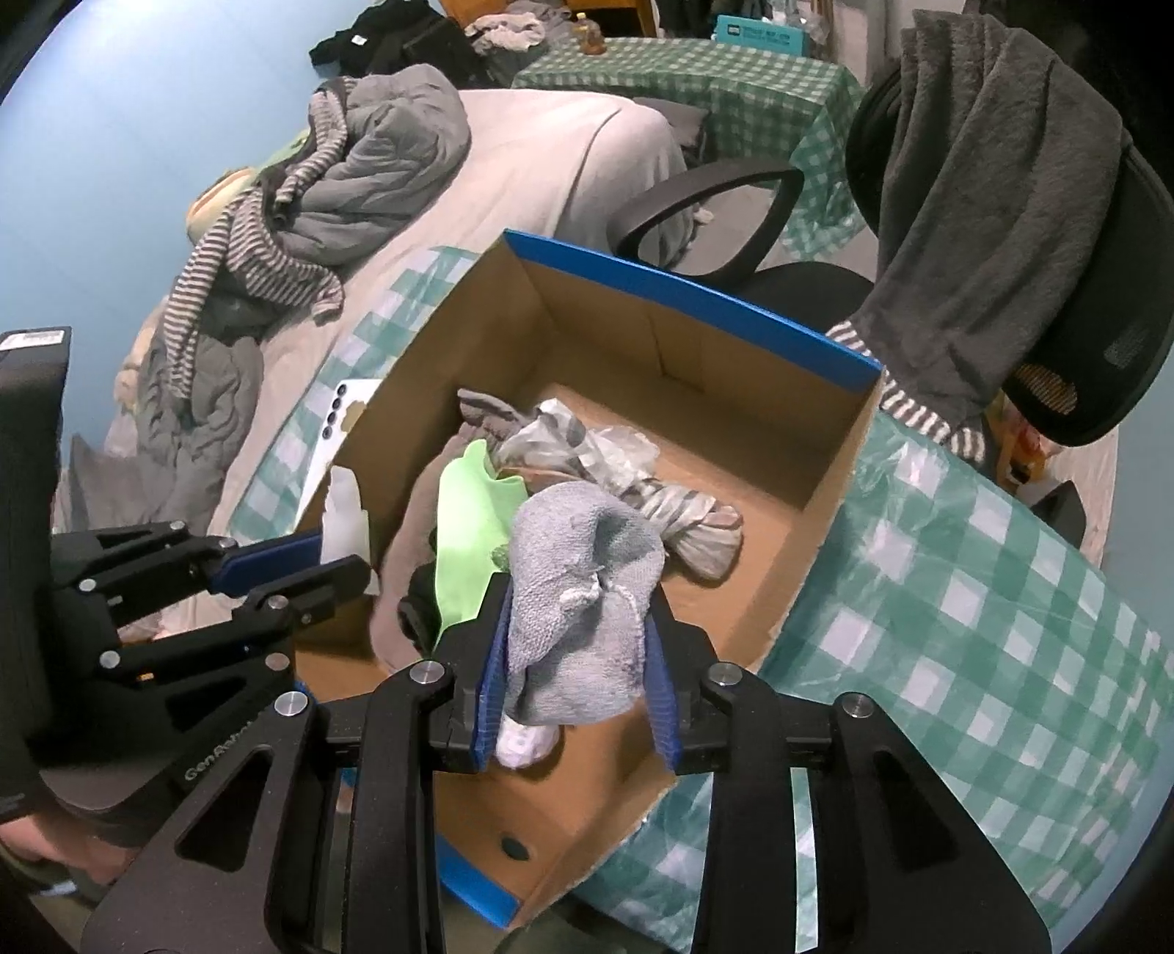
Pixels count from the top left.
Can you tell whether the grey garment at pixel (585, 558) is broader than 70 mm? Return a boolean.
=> False
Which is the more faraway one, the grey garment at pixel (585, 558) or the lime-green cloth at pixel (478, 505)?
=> The lime-green cloth
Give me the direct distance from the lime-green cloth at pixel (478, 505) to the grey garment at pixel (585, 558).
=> 14.0 cm
